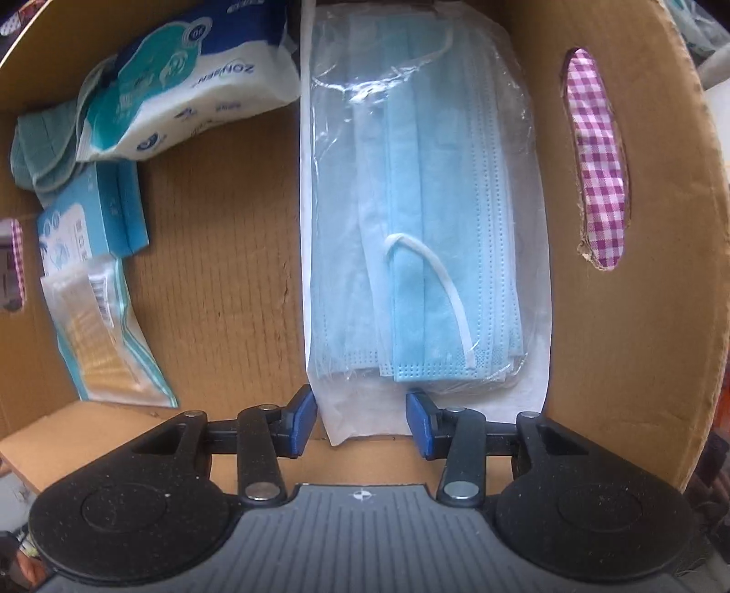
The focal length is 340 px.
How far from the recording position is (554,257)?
0.401 feet

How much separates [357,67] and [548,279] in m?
0.124

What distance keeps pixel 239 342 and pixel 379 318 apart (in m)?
0.082

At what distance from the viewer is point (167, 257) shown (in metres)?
0.173

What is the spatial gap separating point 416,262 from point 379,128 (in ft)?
0.189

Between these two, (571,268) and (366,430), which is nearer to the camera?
(571,268)

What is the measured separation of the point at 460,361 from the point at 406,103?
110 millimetres

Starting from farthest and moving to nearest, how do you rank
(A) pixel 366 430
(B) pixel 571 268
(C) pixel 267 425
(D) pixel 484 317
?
(A) pixel 366 430
(D) pixel 484 317
(B) pixel 571 268
(C) pixel 267 425

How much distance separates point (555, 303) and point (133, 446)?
0.508ft

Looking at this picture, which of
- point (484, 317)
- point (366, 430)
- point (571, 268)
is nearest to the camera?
point (571, 268)

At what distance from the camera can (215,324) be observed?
0.175m

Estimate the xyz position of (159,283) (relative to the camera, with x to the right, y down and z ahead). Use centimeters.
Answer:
(-12.1, -1.7, 17.8)

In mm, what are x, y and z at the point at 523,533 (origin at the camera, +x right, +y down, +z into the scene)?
(27, 38, 44)

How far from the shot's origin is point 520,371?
0.457 ft

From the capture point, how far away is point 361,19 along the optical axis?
0.116 metres

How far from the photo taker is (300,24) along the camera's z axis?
119mm

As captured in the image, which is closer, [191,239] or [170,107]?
[170,107]

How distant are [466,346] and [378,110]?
105 millimetres

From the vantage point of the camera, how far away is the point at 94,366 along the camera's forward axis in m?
0.200

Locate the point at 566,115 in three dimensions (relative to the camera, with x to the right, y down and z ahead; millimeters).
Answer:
(72, -69, 90)

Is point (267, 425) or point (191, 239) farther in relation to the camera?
point (191, 239)

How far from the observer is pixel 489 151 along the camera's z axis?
121 millimetres

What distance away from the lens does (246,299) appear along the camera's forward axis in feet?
0.550
